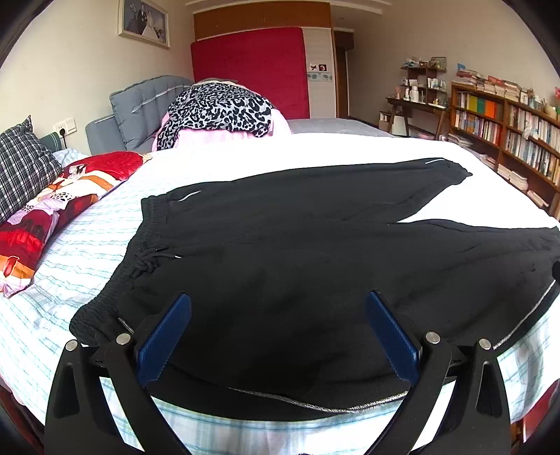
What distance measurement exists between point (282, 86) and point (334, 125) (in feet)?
5.042

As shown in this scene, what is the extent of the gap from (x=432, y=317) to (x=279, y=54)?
3720mm

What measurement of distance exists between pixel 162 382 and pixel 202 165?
0.557 metres

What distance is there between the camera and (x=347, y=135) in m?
0.669

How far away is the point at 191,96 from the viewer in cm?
115.8

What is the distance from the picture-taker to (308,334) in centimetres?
15.3

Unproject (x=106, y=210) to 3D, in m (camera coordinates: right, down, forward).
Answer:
(-0.391, -0.045, 0.378)

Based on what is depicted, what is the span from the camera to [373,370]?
4.62 inches

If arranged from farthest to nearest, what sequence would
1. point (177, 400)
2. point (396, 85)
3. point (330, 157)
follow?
point (396, 85) > point (330, 157) > point (177, 400)

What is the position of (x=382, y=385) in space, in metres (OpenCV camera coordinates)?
(0.072, 0.106, 0.105)

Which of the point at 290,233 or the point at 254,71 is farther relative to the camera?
the point at 254,71

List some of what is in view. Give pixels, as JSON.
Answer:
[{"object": "plaid pillow", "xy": [21, 165]}, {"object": "red patterned pillow", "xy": [53, 210]}]

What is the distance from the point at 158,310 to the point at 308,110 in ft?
11.909

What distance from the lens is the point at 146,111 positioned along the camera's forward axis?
45.13 inches

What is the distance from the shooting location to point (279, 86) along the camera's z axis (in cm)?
285.1

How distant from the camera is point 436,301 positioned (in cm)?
15.8

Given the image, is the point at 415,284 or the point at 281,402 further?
the point at 415,284

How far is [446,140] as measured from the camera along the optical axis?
71.63 inches
